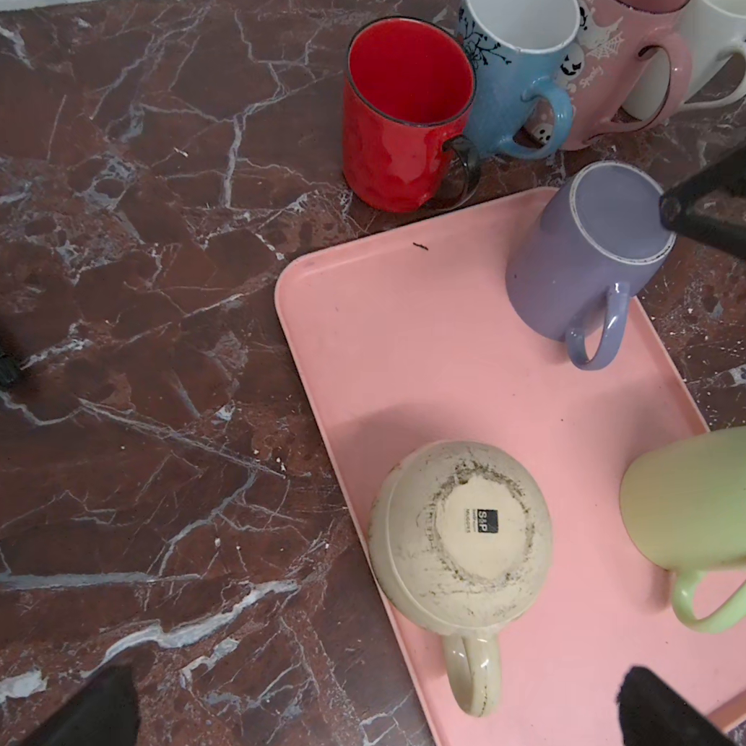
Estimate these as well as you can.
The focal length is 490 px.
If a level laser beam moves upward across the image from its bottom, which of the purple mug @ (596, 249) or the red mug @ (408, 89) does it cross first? The purple mug.
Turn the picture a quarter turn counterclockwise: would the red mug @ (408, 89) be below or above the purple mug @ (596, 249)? Below.
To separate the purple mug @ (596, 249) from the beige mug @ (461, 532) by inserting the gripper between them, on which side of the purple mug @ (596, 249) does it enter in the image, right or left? Left.
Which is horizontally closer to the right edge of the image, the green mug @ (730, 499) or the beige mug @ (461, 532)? The green mug.
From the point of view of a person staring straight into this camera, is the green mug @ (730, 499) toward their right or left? Left.
